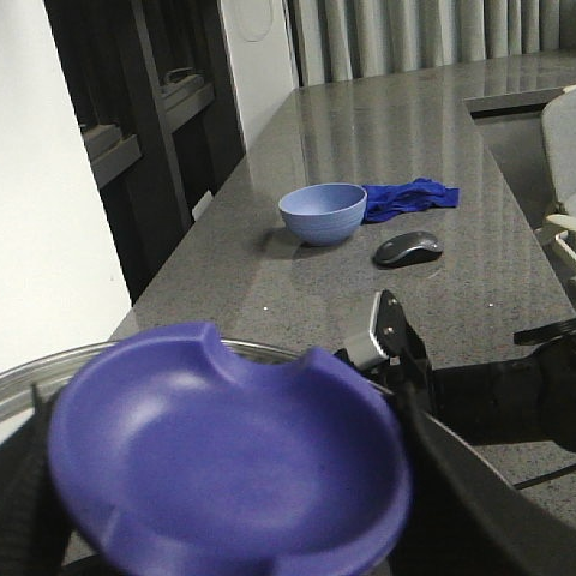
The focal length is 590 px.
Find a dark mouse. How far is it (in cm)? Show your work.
Position in the image: (419, 246)
Edges: (374, 255), (439, 242)
Size in pixels = √((439 − 374)² + (255 − 242)²) = 66 px
True size ≈ 9.5 cm
Depth = focal length × true size / size in pixels = 590 × 9.5 / 66 = 84.9 cm
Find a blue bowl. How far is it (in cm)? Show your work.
Position in the image: (323, 215)
Edges: (281, 214), (364, 214)
Size in pixels = 364 − 281 = 83 px
True size ≈ 13.3 cm
Depth = focal length × true size / size in pixels = 590 × 13.3 / 83 = 94.5 cm
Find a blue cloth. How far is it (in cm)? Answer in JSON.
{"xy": [390, 201], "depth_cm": 105.6}
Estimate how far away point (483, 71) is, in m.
2.150
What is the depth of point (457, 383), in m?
0.425
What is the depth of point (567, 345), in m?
0.410
